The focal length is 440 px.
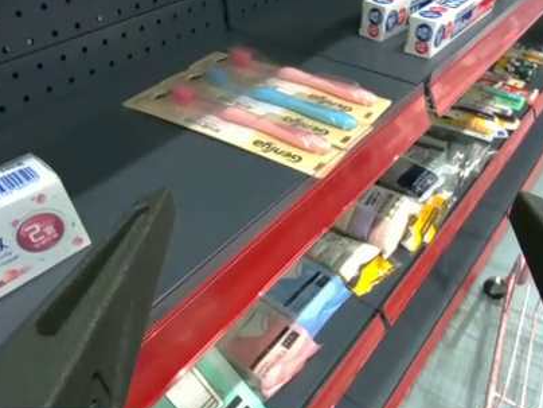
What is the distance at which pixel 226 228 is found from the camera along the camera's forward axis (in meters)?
0.320

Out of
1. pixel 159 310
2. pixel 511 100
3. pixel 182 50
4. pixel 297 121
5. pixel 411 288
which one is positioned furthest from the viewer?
pixel 511 100

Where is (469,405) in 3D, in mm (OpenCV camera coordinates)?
(522, 532, 1093)

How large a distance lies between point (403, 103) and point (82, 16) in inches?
13.86

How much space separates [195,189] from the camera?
0.358 metres

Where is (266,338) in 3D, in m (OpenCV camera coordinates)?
(-0.007, 0.209, 0.678)

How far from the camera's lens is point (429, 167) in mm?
867

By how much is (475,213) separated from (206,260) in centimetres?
133.3

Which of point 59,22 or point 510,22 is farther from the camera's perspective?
point 510,22

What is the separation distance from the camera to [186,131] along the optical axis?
16.85 inches

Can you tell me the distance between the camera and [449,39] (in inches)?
21.32

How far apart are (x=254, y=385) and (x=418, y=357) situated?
0.616m

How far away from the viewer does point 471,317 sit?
1272 millimetres

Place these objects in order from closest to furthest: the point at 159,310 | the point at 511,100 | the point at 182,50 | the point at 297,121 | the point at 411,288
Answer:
the point at 159,310
the point at 297,121
the point at 182,50
the point at 411,288
the point at 511,100

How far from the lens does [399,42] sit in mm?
557

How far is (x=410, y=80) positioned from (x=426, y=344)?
83.1 cm

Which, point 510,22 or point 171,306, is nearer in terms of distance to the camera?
point 171,306

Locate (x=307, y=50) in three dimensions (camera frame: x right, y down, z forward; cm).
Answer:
(4.6, -19.2, 56.0)

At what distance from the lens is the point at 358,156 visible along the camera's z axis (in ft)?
1.270

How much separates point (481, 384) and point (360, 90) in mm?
1031

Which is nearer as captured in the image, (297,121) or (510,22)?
(297,121)

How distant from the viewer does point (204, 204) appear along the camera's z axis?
342 mm

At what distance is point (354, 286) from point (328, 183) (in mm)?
457
